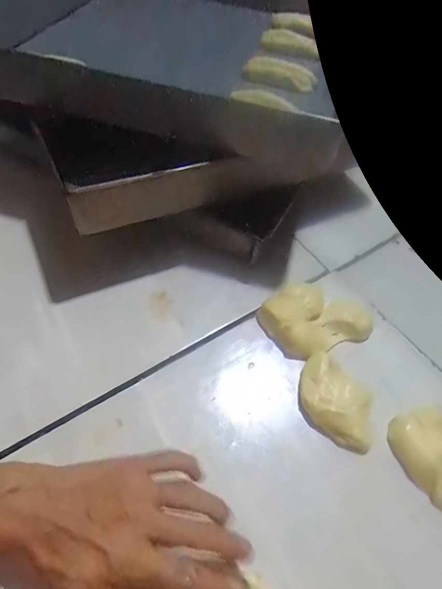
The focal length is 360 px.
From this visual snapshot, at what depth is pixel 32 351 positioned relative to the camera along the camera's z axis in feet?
1.715

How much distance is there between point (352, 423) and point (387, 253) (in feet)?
0.856

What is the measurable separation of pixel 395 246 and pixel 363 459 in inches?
11.11

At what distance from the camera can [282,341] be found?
38.2cm

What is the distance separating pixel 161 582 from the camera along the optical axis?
0.749 feet

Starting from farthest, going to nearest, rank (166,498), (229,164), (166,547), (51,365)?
(51,365) > (229,164) > (166,498) > (166,547)

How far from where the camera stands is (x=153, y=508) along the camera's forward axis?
256 mm

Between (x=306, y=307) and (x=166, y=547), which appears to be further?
(x=306, y=307)

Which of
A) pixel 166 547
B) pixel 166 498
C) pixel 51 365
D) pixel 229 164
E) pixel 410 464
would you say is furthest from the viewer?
pixel 51 365

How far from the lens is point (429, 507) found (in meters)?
0.374

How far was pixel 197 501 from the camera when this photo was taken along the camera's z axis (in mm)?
270

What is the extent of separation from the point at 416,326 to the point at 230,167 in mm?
298

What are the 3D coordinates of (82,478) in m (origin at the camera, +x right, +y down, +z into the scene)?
(-0.101, 0.133, 0.261)

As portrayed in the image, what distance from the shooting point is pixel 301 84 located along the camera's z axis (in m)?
0.481

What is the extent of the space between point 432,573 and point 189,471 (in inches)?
10.29

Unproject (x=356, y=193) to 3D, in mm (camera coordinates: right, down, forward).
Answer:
(203, -152, 539)

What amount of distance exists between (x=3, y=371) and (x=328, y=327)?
1.483 ft

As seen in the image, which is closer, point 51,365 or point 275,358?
point 275,358

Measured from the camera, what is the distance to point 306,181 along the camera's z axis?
0.493 metres

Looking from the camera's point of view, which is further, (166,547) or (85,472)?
(85,472)

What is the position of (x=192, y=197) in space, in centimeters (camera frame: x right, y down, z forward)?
(-3.3, -11.0, 40.7)

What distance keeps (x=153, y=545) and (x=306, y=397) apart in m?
0.184

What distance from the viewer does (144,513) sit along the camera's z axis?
0.252 m
